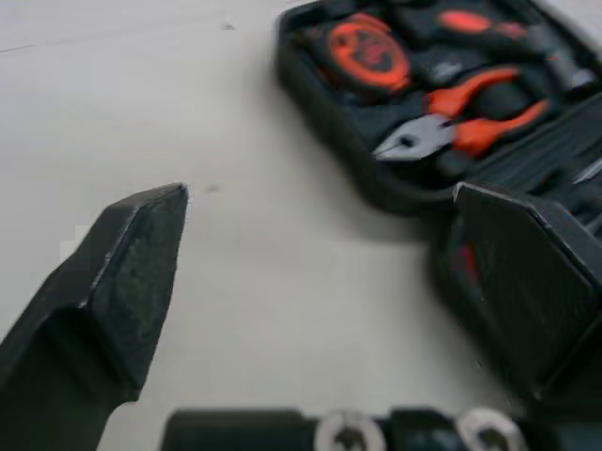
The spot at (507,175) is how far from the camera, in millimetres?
Around 194 mm.

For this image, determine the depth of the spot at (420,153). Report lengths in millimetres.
190 mm.

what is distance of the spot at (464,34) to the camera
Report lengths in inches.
About 9.8 in from the camera.

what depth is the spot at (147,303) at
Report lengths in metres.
I'd say 0.069 m.

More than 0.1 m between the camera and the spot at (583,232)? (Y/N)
N.

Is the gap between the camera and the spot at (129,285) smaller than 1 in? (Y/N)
N.

